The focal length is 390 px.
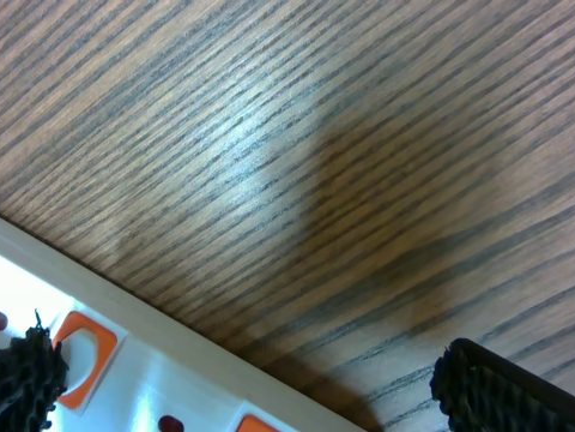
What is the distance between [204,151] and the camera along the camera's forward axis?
4.32 inches

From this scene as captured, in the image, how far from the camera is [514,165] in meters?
0.10

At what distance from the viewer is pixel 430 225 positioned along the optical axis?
0.352ft

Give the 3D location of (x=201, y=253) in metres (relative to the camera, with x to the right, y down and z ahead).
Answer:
(-0.026, 0.011, 0.114)

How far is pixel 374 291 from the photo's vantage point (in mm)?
111

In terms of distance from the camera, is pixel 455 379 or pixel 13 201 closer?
pixel 455 379

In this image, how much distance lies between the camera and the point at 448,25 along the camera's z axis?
3.95 inches

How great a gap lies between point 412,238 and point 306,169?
3.4 centimetres

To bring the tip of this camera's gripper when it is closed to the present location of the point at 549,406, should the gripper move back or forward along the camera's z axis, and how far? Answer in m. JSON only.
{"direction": "back", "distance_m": 0.028}

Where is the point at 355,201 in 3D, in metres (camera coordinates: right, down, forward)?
(0.018, -0.004, 0.108)

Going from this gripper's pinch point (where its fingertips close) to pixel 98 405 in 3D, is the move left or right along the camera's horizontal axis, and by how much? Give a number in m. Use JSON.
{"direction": "left", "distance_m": 0.041}

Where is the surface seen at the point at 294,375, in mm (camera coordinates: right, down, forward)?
(2, 47, 116)

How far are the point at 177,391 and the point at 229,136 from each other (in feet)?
0.23

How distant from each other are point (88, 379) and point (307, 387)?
61mm

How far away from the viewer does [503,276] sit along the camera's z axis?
0.11 m

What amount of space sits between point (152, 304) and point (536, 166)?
0.11 metres

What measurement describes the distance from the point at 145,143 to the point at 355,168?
60 mm

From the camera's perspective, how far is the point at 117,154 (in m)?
0.11

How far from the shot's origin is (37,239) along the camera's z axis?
11.8cm

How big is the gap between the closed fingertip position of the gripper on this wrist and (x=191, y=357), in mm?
21

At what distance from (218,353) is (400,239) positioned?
0.199 ft

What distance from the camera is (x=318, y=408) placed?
0.11 metres

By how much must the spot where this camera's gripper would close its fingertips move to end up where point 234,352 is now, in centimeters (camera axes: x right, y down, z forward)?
(-0.9, 0.7, 2.2)
